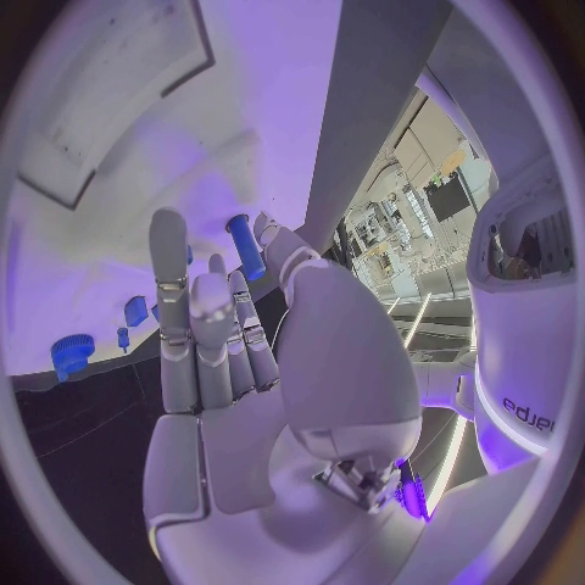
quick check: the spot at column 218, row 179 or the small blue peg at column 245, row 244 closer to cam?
the spot at column 218, row 179
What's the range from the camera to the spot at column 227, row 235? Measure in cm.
roughly 14.6 centimeters
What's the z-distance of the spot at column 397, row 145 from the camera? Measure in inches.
roughly 64.2 inches
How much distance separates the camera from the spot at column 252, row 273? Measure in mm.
roughly 122 millimeters
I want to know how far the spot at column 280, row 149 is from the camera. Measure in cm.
roughly 9.9 centimeters
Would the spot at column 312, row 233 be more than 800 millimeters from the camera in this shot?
no
